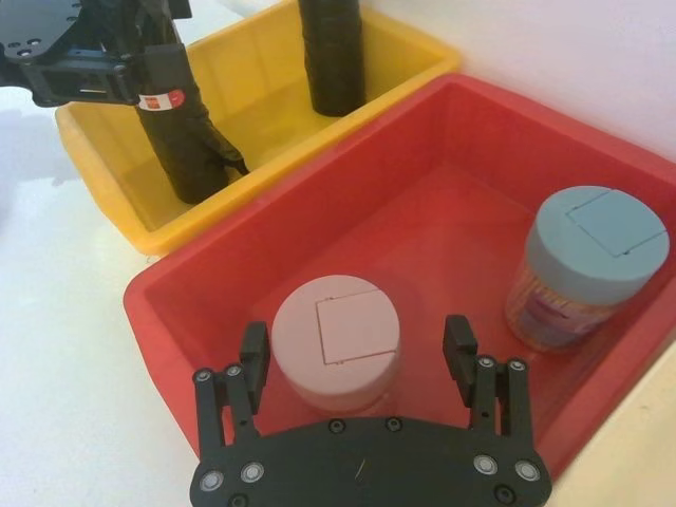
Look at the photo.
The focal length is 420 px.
Prompt: Using depth, how far is the red-and-white label at (162, 102) from the spot at (376, 48)?
Response: The distance separating the red-and-white label at (162, 102) and the spot at (376, 48) is roughly 0.177 m.

Prompt: Does the pink jar at (338, 338) lie farther from the camera than the spot at (416, 231)? (yes/no)
Response: no

Prompt: Which of these is closer to the viewer: the blue jar at (592, 255) or the red-and-white label at (162, 102)?
Response: Depth-wise, of the blue jar at (592, 255) and the red-and-white label at (162, 102), the nearer is the blue jar.

